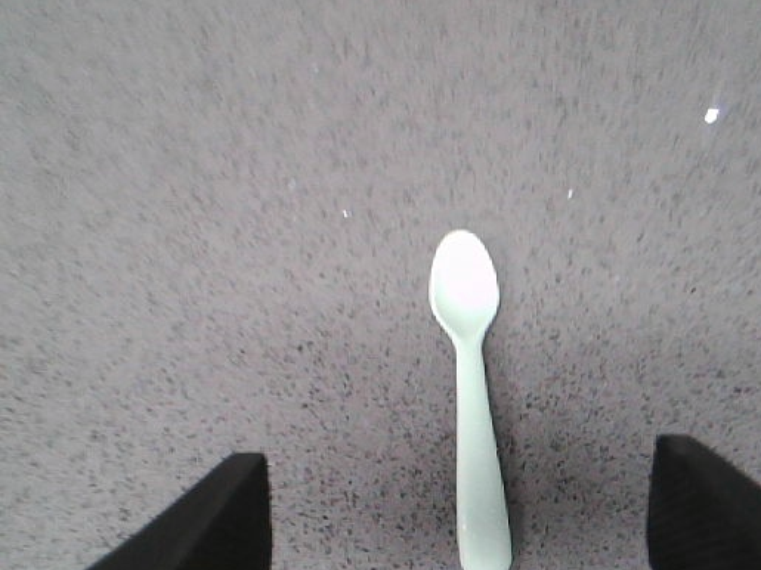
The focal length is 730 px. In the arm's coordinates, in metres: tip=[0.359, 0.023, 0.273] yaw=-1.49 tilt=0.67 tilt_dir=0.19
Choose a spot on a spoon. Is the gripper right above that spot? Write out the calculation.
Spoon: pixel (464, 288)
Where the gripper would land: (482, 513)
Error right in the picture ≈ -0.008 m
Error up in the picture ≈ 0.102 m
Picture right, in the arm's axes = (cos(yaw), sin(yaw)) = (cos(-1.49), sin(-1.49)) = (0.081, -0.997)
Picture up, in the arm's axes = (-sin(yaw), cos(yaw)) = (0.997, 0.081)
Move = error right × picture right + error up × picture up = -0.008 × (0.081, -0.997) + 0.102 × (0.997, 0.081) = (0.101, 0.016) m
Goal = tip + move = (0.359, 0.023) + (0.101, 0.016) = (0.460, 0.039) m
Length of the move = √(0.101² + 0.016²) = 0.102 m
Lined up (within 0.02 m)? 0.102 ≥ 0.02, so no
